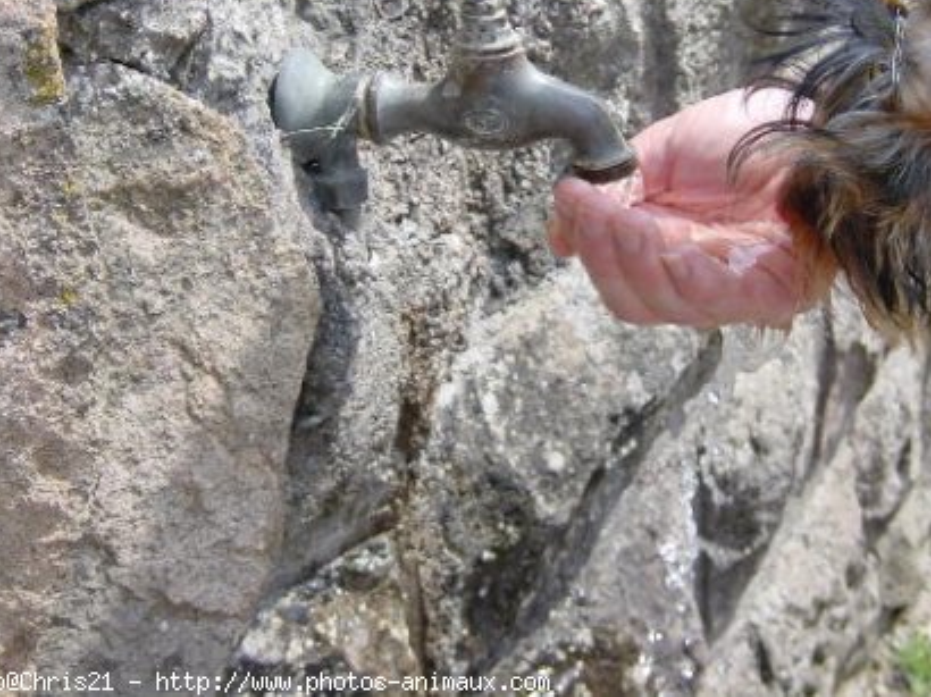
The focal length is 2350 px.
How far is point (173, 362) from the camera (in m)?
0.793
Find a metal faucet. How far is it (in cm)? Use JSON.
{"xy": [446, 105], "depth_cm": 81.3}
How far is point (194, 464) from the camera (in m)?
0.809
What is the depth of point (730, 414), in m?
1.074
